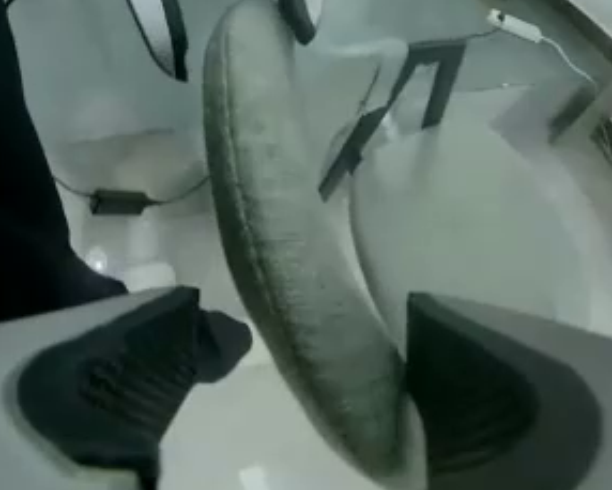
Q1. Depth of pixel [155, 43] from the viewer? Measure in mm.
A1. 122 millimetres.

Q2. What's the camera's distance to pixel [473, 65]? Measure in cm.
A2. 89.0 centimetres.

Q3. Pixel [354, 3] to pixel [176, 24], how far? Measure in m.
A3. 1.202 metres.

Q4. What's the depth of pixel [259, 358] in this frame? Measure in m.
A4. 0.853 metres.

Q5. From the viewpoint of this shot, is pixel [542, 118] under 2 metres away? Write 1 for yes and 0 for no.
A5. 1

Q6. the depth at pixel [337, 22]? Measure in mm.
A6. 939 millimetres.

